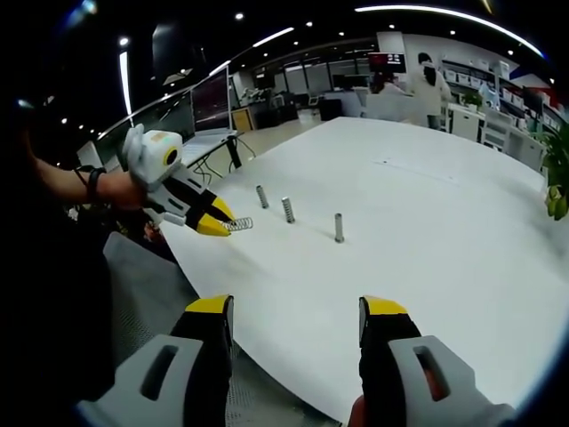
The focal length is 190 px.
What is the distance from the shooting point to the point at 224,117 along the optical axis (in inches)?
21.43

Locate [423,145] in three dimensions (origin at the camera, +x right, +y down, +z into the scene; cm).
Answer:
(53.0, -29.0, 58.3)

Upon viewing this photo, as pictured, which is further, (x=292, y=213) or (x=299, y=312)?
(x=292, y=213)

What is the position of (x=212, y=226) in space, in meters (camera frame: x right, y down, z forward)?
(-0.107, 0.012, 0.239)

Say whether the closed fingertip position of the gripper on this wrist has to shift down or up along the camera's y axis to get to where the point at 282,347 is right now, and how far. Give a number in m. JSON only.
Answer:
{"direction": "down", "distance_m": 0.108}

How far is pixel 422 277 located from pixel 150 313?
424 millimetres

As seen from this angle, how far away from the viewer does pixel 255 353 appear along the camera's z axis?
0.659 feet

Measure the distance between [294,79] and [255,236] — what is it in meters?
5.804

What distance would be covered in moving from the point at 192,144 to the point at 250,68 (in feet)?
19.187

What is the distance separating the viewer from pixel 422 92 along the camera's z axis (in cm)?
146.8

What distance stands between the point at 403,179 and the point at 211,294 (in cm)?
51.7

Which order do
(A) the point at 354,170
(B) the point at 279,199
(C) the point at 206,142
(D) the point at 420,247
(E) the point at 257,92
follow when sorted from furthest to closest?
(E) the point at 257,92
(C) the point at 206,142
(A) the point at 354,170
(B) the point at 279,199
(D) the point at 420,247

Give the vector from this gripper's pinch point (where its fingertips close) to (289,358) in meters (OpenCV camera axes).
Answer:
(-0.007, 0.118, 0.064)

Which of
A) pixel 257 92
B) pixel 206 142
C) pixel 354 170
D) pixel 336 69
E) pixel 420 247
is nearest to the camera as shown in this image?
pixel 420 247

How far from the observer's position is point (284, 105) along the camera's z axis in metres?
4.650

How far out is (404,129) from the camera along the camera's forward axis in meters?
0.759

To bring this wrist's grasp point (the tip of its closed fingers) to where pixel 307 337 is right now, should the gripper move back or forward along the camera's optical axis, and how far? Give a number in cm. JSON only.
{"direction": "forward", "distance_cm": 8.4}

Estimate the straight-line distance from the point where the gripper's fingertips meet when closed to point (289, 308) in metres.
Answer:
0.141

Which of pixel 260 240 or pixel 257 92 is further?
pixel 257 92

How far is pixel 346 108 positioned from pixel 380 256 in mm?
4527

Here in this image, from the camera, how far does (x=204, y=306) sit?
3.33 inches

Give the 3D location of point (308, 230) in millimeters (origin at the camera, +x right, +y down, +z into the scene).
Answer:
(31, 26, 363)

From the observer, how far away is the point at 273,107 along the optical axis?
180.01 inches

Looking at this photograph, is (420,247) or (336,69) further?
(336,69)

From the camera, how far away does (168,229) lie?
480mm

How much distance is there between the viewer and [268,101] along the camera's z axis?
15.024 ft

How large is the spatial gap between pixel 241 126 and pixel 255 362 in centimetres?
556.8
